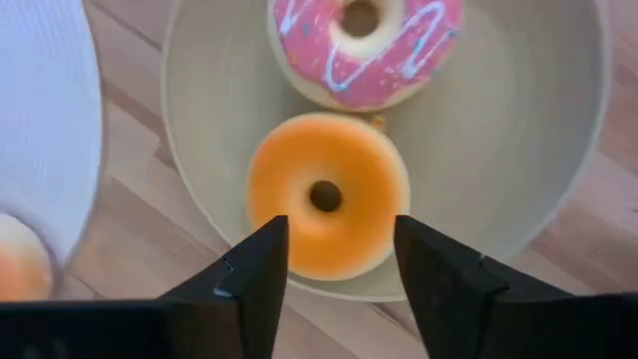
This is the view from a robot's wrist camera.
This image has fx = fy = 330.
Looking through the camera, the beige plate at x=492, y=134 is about 0.158 m away.
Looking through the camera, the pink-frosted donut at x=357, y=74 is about 0.132 m away.
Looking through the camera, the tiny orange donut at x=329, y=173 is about 0.147 m away.
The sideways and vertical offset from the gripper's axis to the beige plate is 0.075 m right and 0.021 m up.
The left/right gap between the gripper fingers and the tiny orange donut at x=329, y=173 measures 0.005 m left.
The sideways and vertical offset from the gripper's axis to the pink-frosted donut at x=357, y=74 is 0.006 m right and 0.049 m up.
